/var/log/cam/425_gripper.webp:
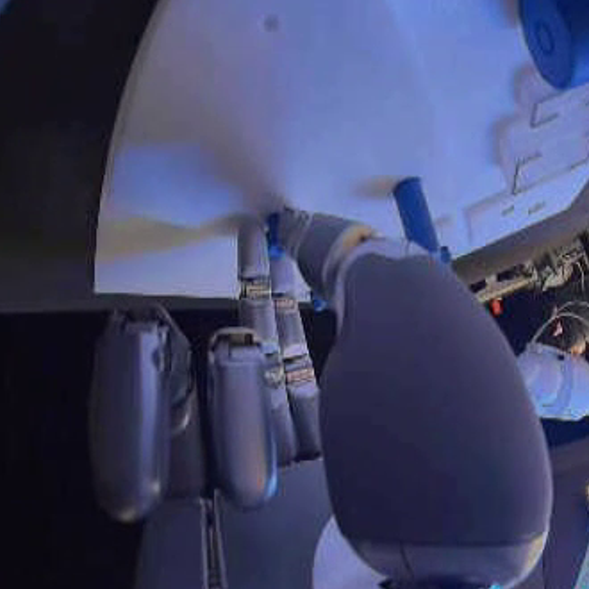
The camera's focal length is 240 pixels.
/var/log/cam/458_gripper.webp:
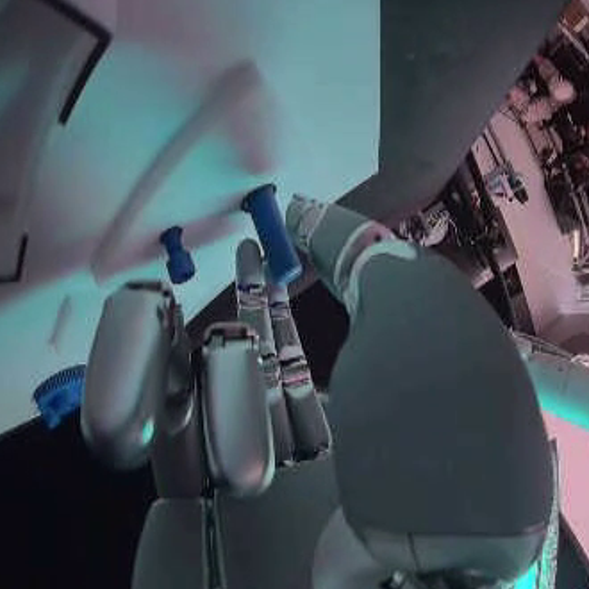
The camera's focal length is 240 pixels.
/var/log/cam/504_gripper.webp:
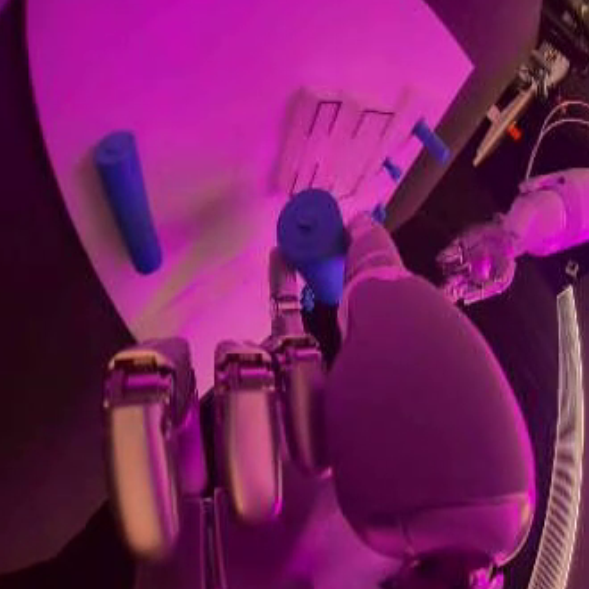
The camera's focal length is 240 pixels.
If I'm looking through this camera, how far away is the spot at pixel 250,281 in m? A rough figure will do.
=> 0.22
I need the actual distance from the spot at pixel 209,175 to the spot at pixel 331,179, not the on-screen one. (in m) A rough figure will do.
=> 0.09
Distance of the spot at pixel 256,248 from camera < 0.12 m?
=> No.
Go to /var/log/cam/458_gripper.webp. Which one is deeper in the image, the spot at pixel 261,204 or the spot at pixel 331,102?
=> spot at pixel 261,204
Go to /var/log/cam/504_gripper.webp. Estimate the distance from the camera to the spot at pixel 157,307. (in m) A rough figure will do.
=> 0.15
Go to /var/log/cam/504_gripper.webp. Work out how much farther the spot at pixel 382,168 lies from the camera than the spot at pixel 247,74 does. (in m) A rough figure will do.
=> 0.16
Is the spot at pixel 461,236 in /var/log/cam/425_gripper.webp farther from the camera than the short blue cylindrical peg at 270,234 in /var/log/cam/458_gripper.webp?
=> Yes.
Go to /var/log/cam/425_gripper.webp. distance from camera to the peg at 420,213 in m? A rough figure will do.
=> 0.11
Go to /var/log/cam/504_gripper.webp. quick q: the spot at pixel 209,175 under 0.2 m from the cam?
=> Yes.
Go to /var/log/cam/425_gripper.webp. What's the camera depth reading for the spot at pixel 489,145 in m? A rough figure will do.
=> 0.10
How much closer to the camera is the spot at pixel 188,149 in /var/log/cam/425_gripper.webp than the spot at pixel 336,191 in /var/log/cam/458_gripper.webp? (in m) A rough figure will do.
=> 0.12
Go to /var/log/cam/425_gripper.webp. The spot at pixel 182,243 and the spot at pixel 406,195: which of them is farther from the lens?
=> spot at pixel 182,243
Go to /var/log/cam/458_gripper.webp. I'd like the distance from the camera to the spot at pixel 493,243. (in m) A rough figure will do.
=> 0.45
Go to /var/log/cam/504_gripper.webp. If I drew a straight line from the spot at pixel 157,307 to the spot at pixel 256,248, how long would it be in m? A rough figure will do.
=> 0.08
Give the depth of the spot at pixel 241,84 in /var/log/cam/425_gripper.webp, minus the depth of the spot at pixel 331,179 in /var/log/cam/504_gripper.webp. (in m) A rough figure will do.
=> -0.09
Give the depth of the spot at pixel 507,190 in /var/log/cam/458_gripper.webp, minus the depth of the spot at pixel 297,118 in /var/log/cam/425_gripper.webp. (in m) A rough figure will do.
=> 0.94
